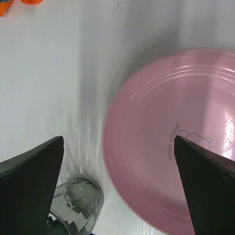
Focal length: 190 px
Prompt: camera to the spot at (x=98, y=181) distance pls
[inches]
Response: 10.6

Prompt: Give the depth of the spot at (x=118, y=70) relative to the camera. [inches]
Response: 9.2

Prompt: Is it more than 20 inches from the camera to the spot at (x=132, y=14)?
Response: Nope.

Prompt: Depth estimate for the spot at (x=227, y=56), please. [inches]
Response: 6.8

